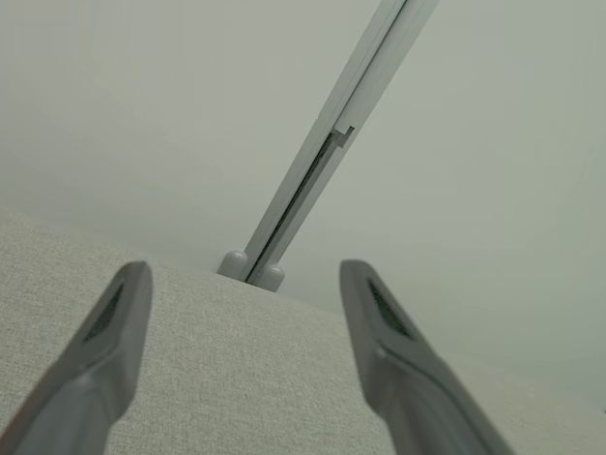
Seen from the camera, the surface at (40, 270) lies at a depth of 32 centimetres.
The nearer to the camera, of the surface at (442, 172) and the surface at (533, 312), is the surface at (442, 172).
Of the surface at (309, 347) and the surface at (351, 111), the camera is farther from the surface at (351, 111).
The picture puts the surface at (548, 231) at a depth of 89 centimetres.
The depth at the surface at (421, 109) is 73 centimetres.
